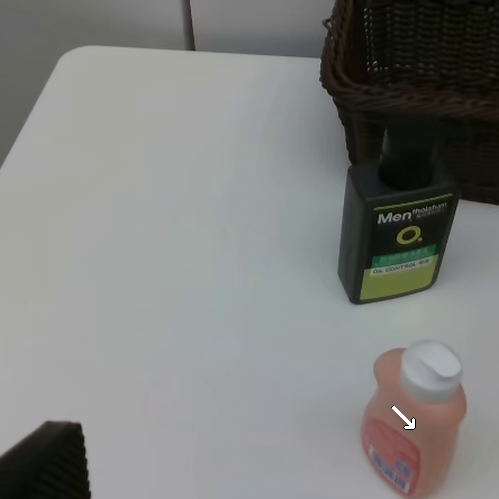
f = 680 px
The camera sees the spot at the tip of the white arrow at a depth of 15.1 inches.
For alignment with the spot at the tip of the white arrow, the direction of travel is right.
